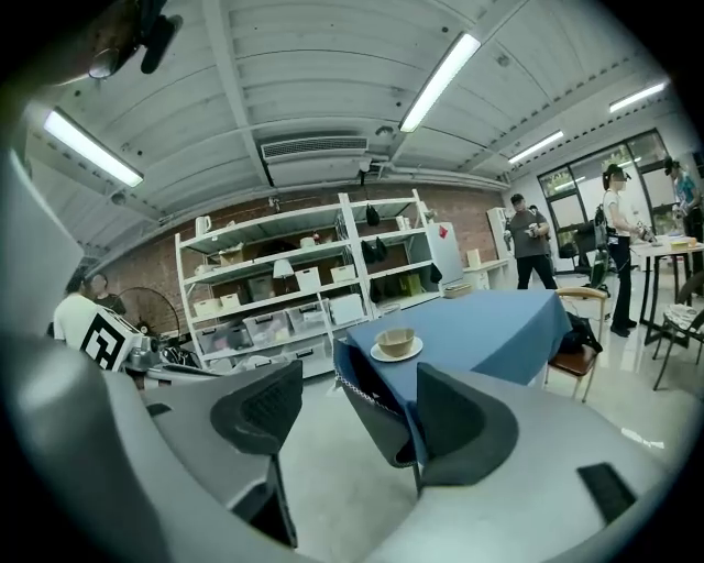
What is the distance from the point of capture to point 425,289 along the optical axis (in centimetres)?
223.2

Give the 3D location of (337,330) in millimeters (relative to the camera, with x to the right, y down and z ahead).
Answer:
(-184, 493, 1680)

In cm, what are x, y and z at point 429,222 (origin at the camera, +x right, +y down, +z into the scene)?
(116.8, -94.6, 238.8)

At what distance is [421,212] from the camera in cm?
198.4

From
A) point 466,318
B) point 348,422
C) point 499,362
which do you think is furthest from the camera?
point 348,422

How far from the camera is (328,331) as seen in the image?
1.446 m

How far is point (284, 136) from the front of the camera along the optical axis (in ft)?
5.113

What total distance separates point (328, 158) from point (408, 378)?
2.386 m

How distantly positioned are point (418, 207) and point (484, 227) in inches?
100.22

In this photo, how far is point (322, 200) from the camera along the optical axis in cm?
236.0

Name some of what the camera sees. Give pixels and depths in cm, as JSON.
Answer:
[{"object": "bowl", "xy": [397, 339], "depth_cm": 45.7}]

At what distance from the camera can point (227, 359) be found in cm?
143.1

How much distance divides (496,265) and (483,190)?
7.721 ft

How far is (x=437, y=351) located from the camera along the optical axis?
1.321 ft

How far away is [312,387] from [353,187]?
2.847 meters

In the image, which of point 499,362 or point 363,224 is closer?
point 499,362

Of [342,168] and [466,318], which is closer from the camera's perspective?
[466,318]

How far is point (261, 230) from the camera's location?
177.1 centimetres
